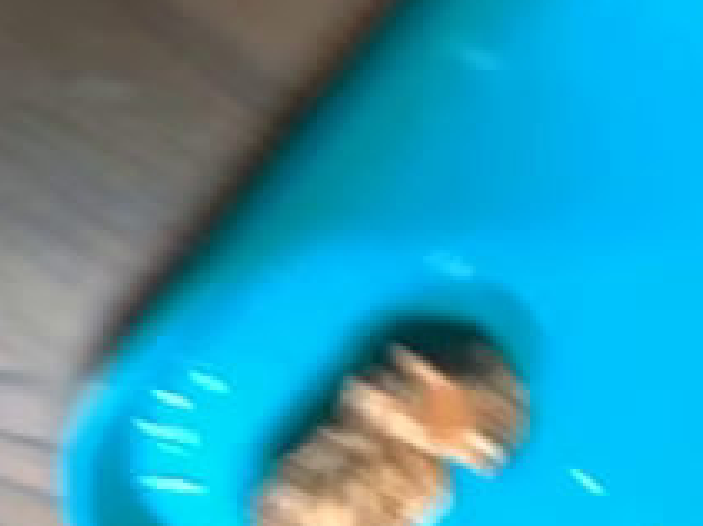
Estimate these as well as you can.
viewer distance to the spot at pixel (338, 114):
22 centimetres
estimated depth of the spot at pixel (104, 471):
24 centimetres
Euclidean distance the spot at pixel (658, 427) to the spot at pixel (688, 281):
4 centimetres
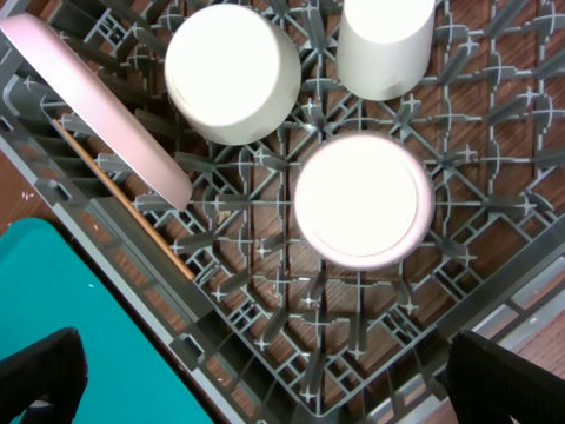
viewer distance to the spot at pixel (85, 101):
21 centimetres
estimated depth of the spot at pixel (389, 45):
25 centimetres
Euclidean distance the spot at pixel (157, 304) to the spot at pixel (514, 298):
29 centimetres
